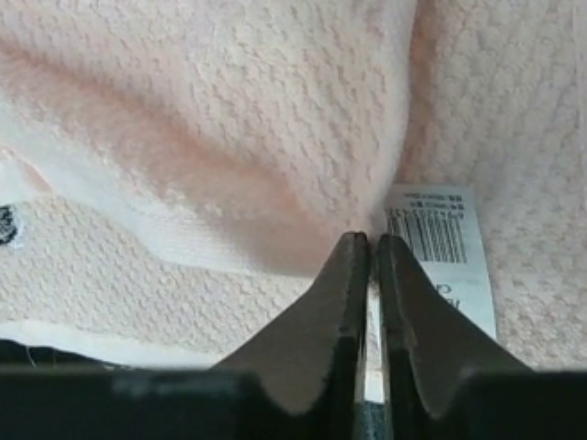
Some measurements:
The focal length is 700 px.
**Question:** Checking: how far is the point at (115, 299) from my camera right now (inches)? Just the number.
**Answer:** 8.5

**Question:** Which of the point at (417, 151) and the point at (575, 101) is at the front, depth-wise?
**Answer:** point at (575, 101)

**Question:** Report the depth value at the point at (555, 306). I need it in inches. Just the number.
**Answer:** 5.8

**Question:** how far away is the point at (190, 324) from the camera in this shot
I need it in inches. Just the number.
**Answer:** 8.1

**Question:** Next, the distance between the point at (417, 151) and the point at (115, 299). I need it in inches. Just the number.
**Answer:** 4.4

